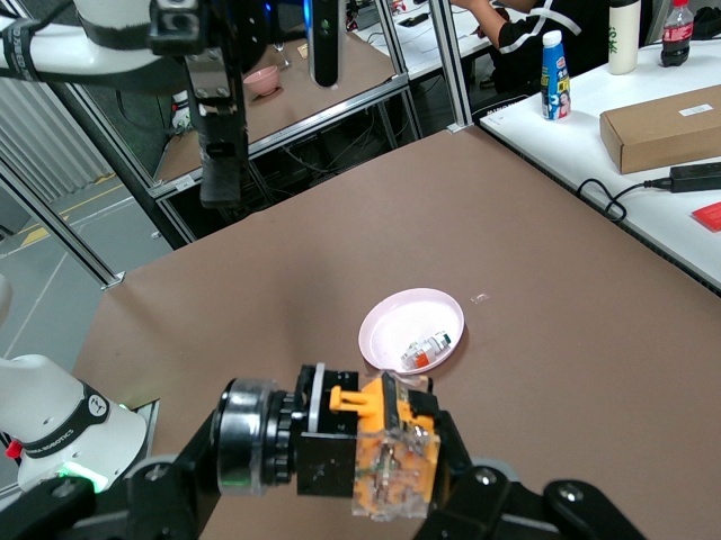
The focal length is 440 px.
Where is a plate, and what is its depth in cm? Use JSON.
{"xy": [414, 314], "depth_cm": 78.2}
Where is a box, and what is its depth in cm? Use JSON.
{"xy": [671, 129], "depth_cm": 84.6}
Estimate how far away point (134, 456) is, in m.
0.737
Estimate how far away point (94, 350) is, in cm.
107.6
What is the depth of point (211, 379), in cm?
85.3
